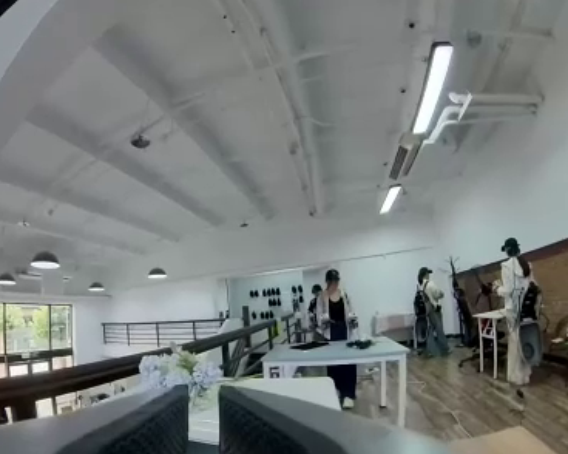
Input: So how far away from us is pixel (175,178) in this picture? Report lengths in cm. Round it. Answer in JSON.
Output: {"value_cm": 428}
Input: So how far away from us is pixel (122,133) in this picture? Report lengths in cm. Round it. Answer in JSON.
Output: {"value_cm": 281}
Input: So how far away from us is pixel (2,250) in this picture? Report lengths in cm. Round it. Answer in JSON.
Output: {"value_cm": 358}
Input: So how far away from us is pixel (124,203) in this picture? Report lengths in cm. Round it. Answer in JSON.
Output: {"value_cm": 450}
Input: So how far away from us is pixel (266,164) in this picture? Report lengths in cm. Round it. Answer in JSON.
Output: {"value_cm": 438}
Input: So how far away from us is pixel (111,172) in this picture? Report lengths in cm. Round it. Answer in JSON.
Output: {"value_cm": 341}
